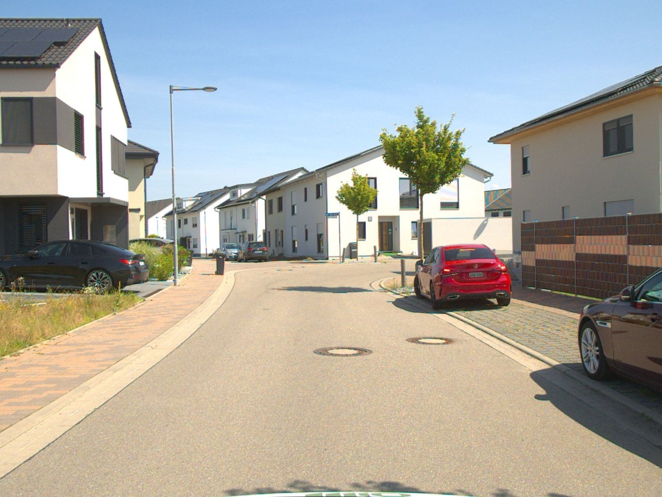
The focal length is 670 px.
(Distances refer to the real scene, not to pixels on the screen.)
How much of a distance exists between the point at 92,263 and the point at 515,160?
2000cm

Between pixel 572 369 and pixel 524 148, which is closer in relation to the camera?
pixel 572 369

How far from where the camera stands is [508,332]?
11.4 metres

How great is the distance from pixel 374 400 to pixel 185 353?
3.56 meters

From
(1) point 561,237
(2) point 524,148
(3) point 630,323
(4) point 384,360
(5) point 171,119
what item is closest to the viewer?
(3) point 630,323

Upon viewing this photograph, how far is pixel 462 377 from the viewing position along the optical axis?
780cm

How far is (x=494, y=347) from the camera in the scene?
32.9 ft

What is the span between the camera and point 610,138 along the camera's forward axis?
23911 mm

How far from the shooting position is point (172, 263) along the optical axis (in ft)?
81.3

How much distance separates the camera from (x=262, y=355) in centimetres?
919

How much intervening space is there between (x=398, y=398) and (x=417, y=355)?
2.58 m

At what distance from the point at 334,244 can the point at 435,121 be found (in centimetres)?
2701

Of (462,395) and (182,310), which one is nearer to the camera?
(462,395)

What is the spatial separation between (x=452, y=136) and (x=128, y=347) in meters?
13.2

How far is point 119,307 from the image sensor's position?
14.4 meters

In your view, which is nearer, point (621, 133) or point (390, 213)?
point (621, 133)

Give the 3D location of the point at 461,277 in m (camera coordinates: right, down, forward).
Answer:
(2.92, 0.61, 14.92)

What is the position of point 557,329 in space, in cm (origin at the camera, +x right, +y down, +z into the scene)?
(385, 132, 1144)

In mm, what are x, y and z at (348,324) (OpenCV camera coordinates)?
(335, 1380, 12814)

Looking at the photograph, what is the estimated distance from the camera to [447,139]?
20533mm

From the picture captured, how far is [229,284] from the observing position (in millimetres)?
23795

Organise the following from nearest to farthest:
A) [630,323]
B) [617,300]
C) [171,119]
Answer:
1. [630,323]
2. [617,300]
3. [171,119]

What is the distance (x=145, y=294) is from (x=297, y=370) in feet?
37.8
